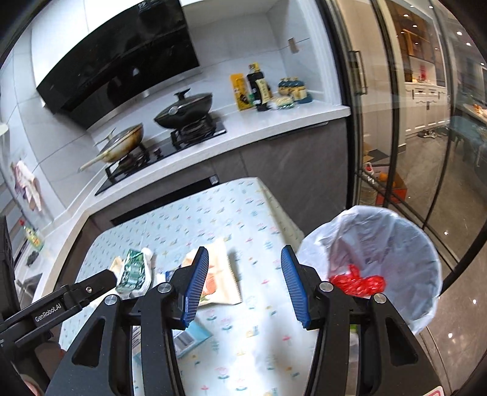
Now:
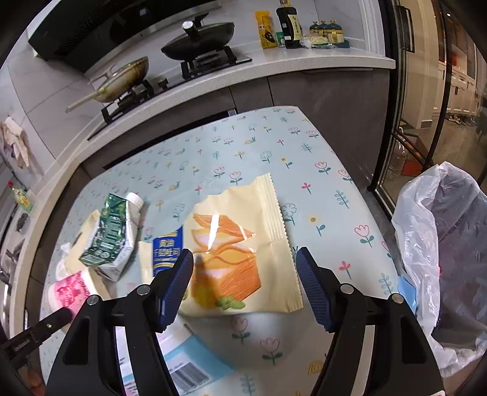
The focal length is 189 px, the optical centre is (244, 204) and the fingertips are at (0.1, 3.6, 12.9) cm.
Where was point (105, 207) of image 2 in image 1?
[128, 257]
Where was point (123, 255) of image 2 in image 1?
[145, 285]
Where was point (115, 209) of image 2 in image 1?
[135, 259]
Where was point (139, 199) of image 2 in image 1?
[150, 251]
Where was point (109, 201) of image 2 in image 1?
[130, 254]
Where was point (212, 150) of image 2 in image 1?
[197, 217]
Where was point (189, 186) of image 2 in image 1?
[183, 242]
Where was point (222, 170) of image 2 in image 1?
[203, 232]
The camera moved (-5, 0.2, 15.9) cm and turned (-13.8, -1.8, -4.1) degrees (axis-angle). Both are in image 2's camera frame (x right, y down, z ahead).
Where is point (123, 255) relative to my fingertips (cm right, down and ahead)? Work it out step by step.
Match in image 1: (145, 285)
Lens distortion: too large to triangulate
Depth ≈ 19.3 cm
Right of the camera ≈ -15.1 cm
Down from the camera ≈ 6.2 cm
Offset = (right, down, depth) - fingertips = (-15.1, 6.2, 19.3) - (0.1, 3.6, 12.9) = (-15.2, 2.6, 6.4) cm
Would closing now pinch that exact spot? no
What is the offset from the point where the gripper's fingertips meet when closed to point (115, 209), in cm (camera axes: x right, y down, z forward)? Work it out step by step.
Match in image 1: (135, 259)
Lens distortion: large, but it has little effect on this depth
With the camera's turn undone = (135, 259) rotated by (13.8, 1.8, 4.1) degrees = (144, 204)
Parallax in x = 144 - 115 = 29 px
Pixels from centre = 144 - 244 = -100 px
Depth = (focal length · move right - pixels from centre · move ahead) / parallax = (189 · (-5) - (-100) · 15.9) / 29 = (-945 - (-1590)) / 29 = 645 / 29 = 22.2 cm
Right of the camera ≈ -18.4 cm
Down from the camera ≈ 0.6 cm
Offset = (right, down, depth) - fingertips = (-18.4, 0.6, 22.2) - (0.1, 3.6, 12.9) = (-18.5, -3.0, 9.3) cm
Would closing now pinch that exact spot? no
